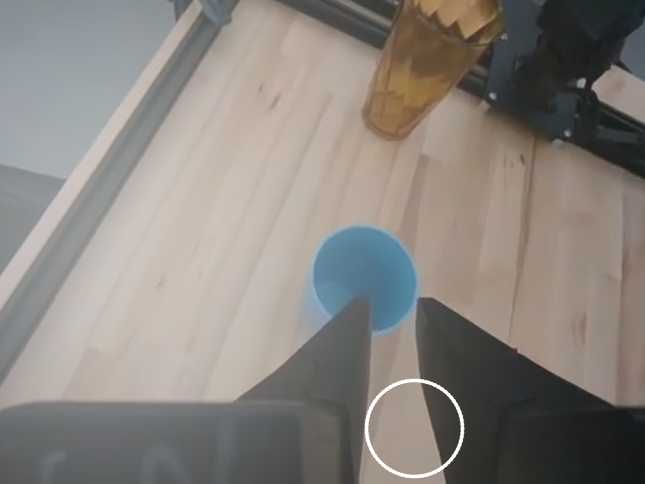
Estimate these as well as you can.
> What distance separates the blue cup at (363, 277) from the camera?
about 14.7 inches
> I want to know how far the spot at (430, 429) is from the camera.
about 14.7 inches
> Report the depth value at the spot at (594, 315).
about 17.9 inches
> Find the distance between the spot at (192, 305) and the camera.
about 14.6 inches
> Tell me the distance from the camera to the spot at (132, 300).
about 14.2 inches
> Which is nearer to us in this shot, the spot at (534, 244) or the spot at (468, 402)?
the spot at (468, 402)
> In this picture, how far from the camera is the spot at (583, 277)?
about 18.5 inches
